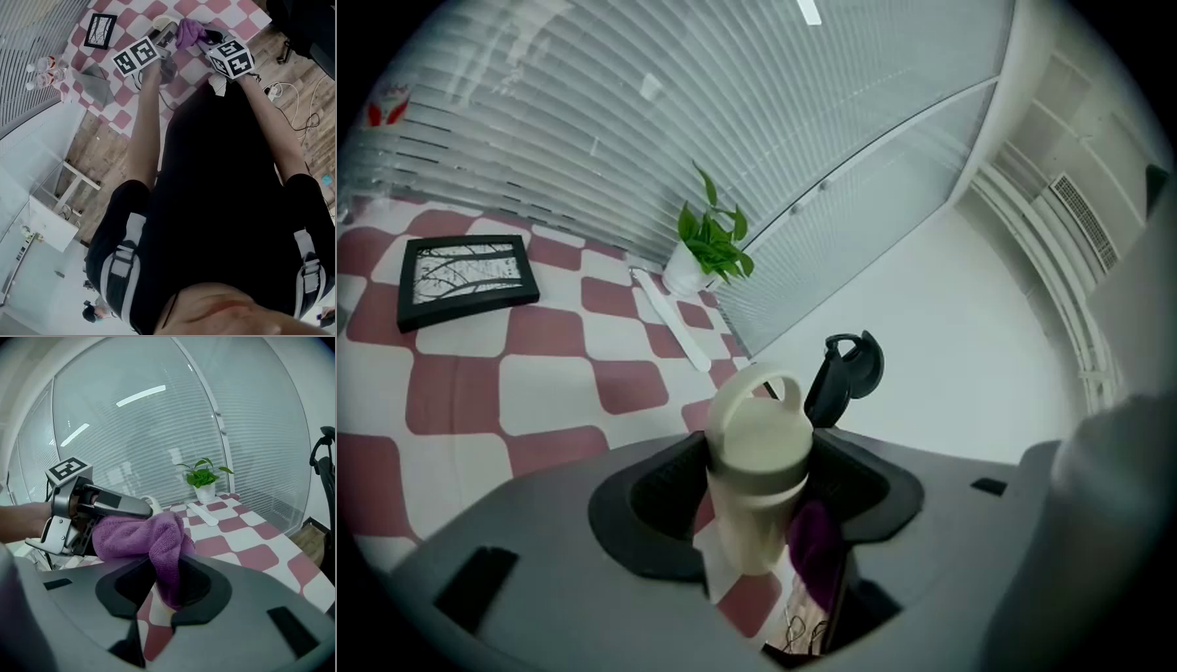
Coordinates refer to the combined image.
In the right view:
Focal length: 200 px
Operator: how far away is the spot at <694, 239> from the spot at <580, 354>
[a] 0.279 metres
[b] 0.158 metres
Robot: a
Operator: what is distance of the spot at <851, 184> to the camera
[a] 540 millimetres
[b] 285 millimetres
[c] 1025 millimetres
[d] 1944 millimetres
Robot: a
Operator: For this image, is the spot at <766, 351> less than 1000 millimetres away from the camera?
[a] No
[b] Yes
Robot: a
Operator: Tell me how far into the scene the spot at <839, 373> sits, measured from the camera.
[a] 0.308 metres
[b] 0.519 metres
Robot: b
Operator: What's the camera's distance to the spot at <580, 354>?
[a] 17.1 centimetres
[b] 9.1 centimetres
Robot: a
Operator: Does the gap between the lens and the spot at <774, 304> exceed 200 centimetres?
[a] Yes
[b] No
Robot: b
